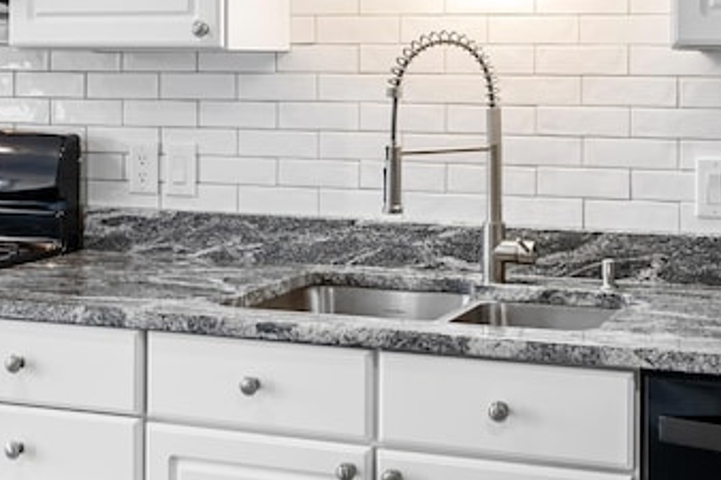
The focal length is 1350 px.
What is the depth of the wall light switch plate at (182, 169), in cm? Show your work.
Opposite edges: (180, 141), (180, 197)
Actual size ≈ 12.7 cm
Apparent size = 197 − 141 = 56 px
Depth = focal length × actual size / apparent size = 1350 × 12.7 / 56 = 306.2 cm
